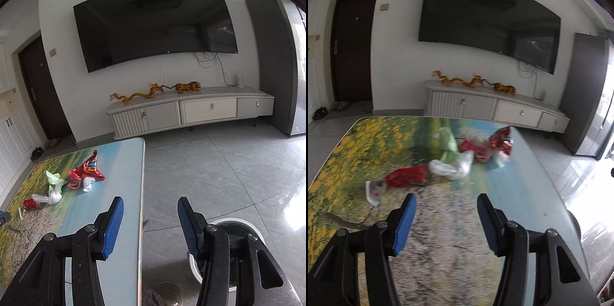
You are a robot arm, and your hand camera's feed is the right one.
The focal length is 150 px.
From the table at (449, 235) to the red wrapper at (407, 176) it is 12.2 cm.
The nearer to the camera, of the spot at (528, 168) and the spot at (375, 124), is the spot at (528, 168).
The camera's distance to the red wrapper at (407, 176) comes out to 23.6 cm.
